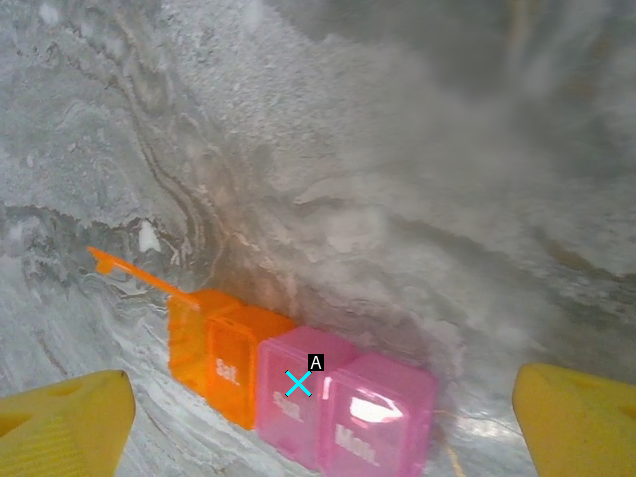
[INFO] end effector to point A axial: 0.024 metres.
